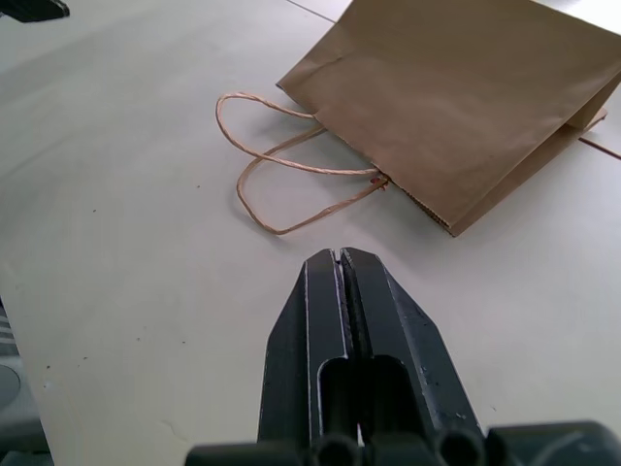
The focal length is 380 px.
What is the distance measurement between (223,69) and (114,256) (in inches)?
8.22

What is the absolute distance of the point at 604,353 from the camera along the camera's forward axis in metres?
0.179

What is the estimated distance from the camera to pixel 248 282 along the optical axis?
23.2 centimetres

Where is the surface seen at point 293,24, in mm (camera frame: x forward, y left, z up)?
(392, 12, 215)

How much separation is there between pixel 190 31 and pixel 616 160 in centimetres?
40.7

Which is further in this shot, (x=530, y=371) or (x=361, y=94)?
(x=361, y=94)

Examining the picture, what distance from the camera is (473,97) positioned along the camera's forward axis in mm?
236

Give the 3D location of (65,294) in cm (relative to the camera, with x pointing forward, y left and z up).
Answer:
(24.7, 15.6, -4.0)

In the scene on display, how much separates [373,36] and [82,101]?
283 millimetres

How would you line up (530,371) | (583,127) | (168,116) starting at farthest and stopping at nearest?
(168,116)
(583,127)
(530,371)

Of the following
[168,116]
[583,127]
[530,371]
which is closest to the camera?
[530,371]

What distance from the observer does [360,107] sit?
0.893 feet

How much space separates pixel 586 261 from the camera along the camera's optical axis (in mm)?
206

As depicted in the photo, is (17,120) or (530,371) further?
(17,120)

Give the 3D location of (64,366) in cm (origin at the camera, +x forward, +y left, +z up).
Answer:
(21.9, 14.0, -7.7)

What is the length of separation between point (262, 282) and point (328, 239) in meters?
0.048

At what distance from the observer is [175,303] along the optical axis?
0.232 meters

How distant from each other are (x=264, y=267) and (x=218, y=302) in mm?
34

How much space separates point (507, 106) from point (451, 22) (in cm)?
7.6

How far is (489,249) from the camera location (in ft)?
0.712

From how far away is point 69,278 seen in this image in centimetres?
25.5

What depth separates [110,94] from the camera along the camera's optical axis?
372 millimetres
